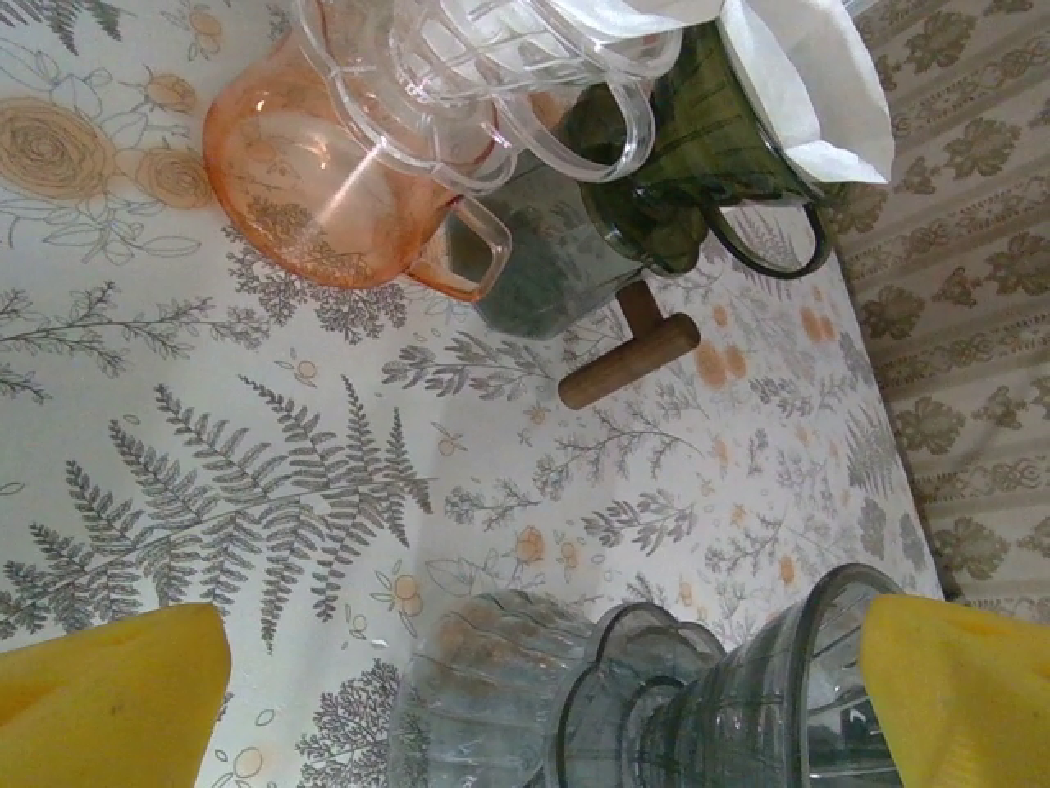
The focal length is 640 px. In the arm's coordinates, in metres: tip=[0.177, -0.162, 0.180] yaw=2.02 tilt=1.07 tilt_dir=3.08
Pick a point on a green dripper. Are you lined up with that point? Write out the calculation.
Green dripper: pixel (706, 148)
Going straight down, the gripper lands at: (200, 656)
Offset right in the image ≈ 0.102 m
Offset up in the image ≈ 0.173 m
Image right, in the arm's axes = (cos(yaw), sin(yaw)) = (cos(2.02), sin(2.02)) = (-0.434, 0.901)
Image up, in the arm's axes = (-sin(yaw), cos(yaw)) = (-0.901, -0.434)
Move = offset right × image right + offset up × image up = 0.102 × (-0.434, 0.901) + 0.173 × (-0.901, -0.434) = (-0.200, 0.017) m
Goal = tip + move = (0.177, -0.162) + (-0.200, 0.017) = (-0.023, -0.145) m
Distance to move = √((-0.200)² + 0.017²) = 0.201 m
Lined up (within 0.02 m)? 0.201 ≥ 0.02, so no
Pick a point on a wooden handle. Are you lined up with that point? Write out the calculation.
Wooden handle: pixel (627, 360)
Going straight down, the gripper lands at: (200, 656)
Offset right in the image ≈ 0.152 m
Offset up in the image ≈ 0.134 m
Image right, in the arm's axes = (cos(yaw), sin(yaw)) = (cos(2.02), sin(2.02)) = (-0.434, 0.901)
Image up, in the arm's axes = (-sin(yaw), cos(yaw)) = (-0.901, -0.434)
Move = offset right × image right + offset up × image up = 0.152 × (-0.434, 0.901) + 0.134 × (-0.901, -0.434) = (-0.187, 0.079) m
Goal = tip + move = (0.177, -0.162) + (-0.187, 0.079) = (-0.010, -0.083) m
Distance to move = √((-0.187)² + 0.079²) = 0.203 m
Lined up (within 0.02 m)? 0.203 ≥ 0.02, so no
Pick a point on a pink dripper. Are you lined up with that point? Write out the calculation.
Pink dripper: pixel (330, 183)
Going straight down, the gripper lands at: (200, 656)
Offset right in the image ≈ 0.018 m
Offset up in the image ≈ 0.207 m
Image right, in the arm's axes = (cos(yaw), sin(yaw)) = (cos(2.02), sin(2.02)) = (-0.434, 0.901)
Image up, in the arm's axes = (-sin(yaw), cos(yaw)) = (-0.901, -0.434)
Move = offset right × image right + offset up × image up = 0.018 × (-0.434, 0.901) + 0.207 × (-0.901, -0.434) = (-0.194, -0.074) m
Goal = tip + move = (0.177, -0.162) + (-0.194, -0.074) = (-0.017, -0.236) m
Distance to move = √((-0.194)² + (-0.074)²) = 0.208 m
Lined up (within 0.02 m)? 0.208 ≥ 0.02, so no
